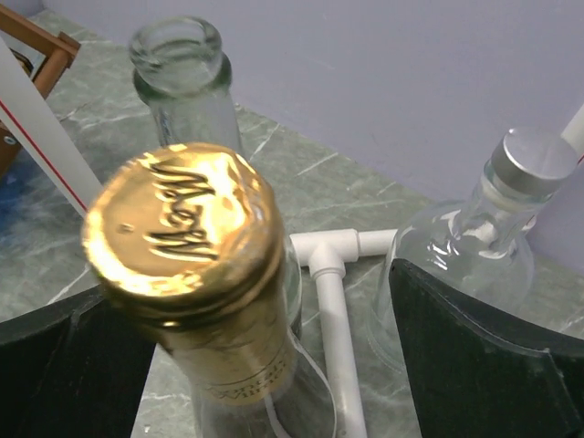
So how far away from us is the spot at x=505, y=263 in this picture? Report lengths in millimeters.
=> 239 millimeters
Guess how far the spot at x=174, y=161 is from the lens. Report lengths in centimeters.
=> 6.0 centimeters
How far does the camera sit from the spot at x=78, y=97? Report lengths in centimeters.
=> 57.4 centimeters
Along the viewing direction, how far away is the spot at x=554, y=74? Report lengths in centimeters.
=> 29.7 centimeters
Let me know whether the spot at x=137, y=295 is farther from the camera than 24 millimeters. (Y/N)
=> Y
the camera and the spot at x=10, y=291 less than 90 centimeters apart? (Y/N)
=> Y
